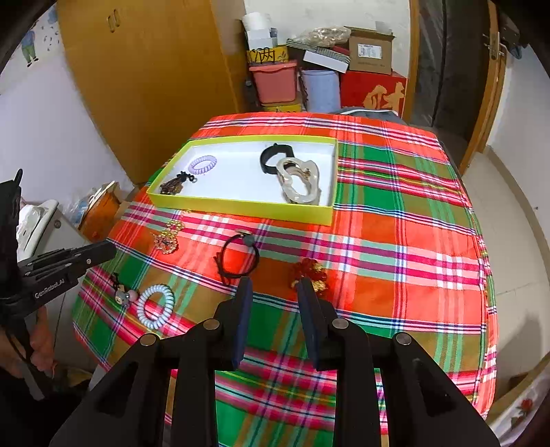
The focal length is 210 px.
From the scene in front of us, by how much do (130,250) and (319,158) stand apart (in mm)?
331

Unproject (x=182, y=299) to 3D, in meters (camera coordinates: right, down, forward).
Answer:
(-0.104, 0.078, 0.214)

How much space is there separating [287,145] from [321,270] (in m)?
0.22

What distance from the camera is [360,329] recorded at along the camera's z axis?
0.07 metres

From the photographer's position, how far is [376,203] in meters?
0.25

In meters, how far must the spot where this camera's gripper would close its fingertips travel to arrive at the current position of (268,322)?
0.08

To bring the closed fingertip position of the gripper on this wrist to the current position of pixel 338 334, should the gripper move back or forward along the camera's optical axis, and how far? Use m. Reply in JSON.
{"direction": "back", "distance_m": 0.059}

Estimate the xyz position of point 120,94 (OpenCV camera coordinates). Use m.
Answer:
(-0.692, -0.615, 0.614)

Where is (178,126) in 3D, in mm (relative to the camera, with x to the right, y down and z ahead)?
(-424, -466, 790)

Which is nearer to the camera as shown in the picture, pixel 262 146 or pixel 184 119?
pixel 262 146

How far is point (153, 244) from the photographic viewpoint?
0.27m

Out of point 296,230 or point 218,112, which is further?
point 218,112

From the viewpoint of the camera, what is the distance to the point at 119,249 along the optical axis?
0.899 ft

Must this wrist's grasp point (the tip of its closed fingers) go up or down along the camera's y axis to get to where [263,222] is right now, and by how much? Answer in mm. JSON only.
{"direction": "up", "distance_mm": 46}

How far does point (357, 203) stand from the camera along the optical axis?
259 millimetres

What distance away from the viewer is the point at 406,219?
0.23 metres

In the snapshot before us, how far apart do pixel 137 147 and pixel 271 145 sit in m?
0.94

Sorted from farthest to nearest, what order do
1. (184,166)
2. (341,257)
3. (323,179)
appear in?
(184,166) → (323,179) → (341,257)

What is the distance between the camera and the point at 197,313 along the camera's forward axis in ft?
0.66

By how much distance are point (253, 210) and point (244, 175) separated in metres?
0.09

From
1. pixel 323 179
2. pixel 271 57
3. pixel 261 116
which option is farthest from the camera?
pixel 271 57

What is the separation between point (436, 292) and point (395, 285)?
5.4 centimetres

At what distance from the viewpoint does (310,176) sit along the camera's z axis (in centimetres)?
24.5

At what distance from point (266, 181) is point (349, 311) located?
0.685 ft

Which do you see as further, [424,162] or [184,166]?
[184,166]

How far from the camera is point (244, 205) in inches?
9.81

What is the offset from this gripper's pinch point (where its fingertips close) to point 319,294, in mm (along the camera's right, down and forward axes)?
(43, 25, 67)
